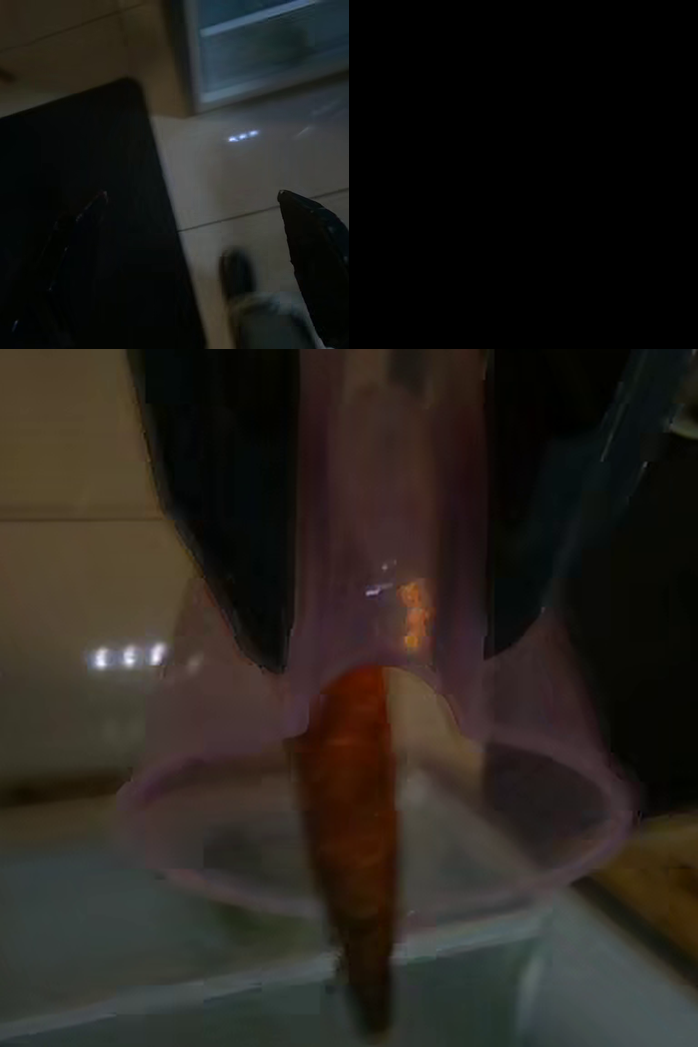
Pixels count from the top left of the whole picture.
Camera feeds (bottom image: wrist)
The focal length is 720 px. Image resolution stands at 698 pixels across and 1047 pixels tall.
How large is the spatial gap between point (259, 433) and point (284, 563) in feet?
0.048

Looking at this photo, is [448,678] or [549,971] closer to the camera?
[448,678]

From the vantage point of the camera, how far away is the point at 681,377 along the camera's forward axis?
69 millimetres

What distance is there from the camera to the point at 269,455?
0.071 meters

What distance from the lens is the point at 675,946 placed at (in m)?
0.489

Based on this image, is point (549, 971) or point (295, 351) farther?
point (549, 971)

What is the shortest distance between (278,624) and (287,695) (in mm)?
13

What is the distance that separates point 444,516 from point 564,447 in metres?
0.019

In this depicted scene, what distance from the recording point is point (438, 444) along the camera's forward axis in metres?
0.088

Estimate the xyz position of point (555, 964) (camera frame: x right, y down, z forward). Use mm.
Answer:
(160, 207, 559)

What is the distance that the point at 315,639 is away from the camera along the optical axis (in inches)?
3.59

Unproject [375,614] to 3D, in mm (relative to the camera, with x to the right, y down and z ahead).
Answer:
(3, -10, 90)

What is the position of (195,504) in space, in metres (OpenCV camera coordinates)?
(-0.015, -0.019, 0.073)

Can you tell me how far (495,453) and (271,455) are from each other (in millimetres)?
25

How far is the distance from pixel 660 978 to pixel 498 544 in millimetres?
477

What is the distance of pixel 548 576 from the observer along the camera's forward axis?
83mm

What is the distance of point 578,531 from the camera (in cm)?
7.8

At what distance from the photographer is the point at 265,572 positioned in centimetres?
7.9

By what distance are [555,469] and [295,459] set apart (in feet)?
0.084

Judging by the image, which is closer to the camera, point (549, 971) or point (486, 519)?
point (486, 519)

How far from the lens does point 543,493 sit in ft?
0.246
